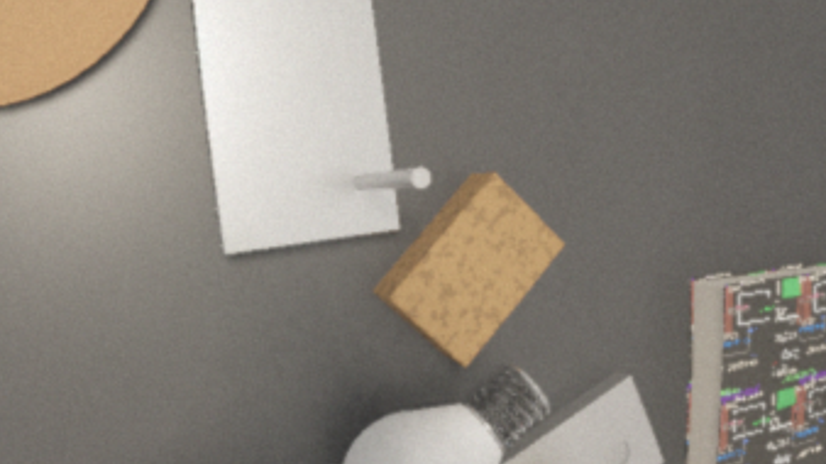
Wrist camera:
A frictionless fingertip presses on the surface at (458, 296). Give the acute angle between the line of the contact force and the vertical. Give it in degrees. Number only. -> 0
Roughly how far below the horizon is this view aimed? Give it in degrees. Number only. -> 72
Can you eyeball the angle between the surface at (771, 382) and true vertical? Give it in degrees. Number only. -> 90
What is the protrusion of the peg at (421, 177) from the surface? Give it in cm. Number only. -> 6.9
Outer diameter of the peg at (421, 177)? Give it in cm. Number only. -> 0.6
